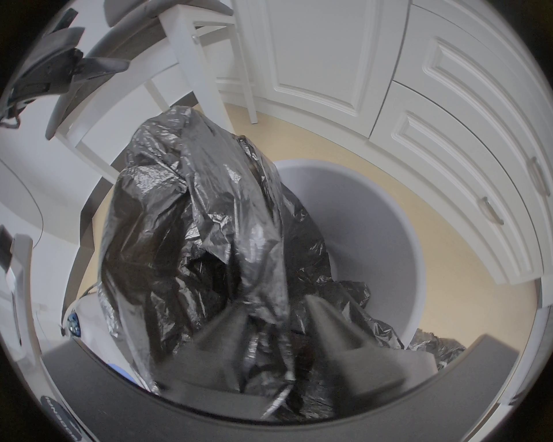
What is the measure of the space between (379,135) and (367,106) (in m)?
0.084

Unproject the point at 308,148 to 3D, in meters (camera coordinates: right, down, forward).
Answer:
(0.111, -0.245, 0.465)

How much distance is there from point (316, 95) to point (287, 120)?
0.197m

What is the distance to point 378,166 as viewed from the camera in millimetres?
401

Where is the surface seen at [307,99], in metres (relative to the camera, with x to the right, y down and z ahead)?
(0.097, -0.373, 0.373)

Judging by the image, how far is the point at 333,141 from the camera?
458 millimetres

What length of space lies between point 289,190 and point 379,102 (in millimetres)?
340

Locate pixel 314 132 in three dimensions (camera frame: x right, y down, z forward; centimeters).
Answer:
(14.1, -32.4, 48.6)

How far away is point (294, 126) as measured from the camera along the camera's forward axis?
514 mm

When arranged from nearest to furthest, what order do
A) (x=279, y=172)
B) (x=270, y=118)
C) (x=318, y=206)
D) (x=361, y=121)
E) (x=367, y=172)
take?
(x=279, y=172) → (x=318, y=206) → (x=361, y=121) → (x=367, y=172) → (x=270, y=118)

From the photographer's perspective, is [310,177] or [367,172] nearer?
[310,177]

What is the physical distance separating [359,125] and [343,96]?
3.48 inches

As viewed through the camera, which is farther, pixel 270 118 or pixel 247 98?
pixel 270 118

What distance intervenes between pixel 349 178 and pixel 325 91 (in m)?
0.364

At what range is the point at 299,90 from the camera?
1.189 ft

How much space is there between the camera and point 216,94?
15.6 centimetres

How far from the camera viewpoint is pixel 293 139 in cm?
49.0

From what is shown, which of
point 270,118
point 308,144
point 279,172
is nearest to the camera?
point 279,172

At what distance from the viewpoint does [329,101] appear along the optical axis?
334mm

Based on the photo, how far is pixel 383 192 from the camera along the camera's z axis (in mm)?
123

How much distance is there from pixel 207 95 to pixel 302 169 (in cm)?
16.8

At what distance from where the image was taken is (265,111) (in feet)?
1.810

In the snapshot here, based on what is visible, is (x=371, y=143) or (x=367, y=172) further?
(x=367, y=172)
